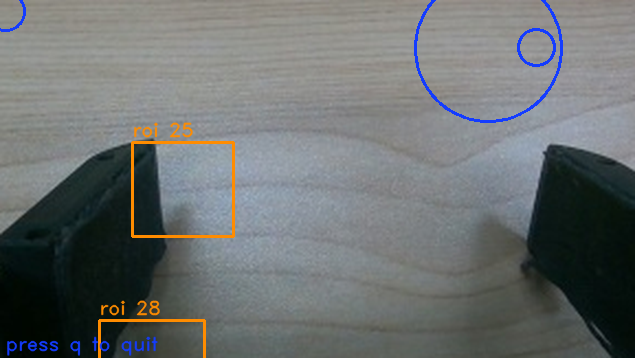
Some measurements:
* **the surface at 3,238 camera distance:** 2.4 in
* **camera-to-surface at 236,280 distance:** 3.8 in
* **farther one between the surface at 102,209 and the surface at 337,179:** the surface at 337,179
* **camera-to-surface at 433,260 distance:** 3.9 in
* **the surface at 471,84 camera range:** 4.7 in
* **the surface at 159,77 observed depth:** 4.6 in
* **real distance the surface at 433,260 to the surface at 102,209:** 2.6 in
